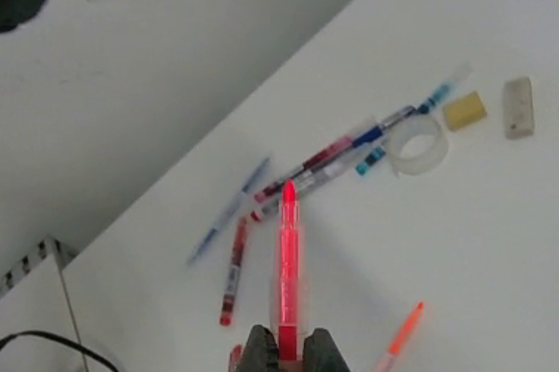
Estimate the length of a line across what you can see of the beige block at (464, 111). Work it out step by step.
Actual size ≈ 3.3 cm
Endpoints: (446, 121), (482, 102)
Size in the image = √((482 − 446)² + (121 − 102)²) = 41 px
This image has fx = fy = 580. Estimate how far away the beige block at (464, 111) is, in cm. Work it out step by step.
Distance from the camera = focal length × actual size ÷ size in the image = 580 × 3.3 ÷ 41 = 46.7 cm
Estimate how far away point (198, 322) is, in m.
0.54
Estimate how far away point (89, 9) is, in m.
0.64
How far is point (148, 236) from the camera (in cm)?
64.5
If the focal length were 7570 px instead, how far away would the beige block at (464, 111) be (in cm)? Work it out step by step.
Distance from the camera = focal length × actual size ÷ size in the image = 7570 × 3.3 ÷ 41 = 609.3 cm
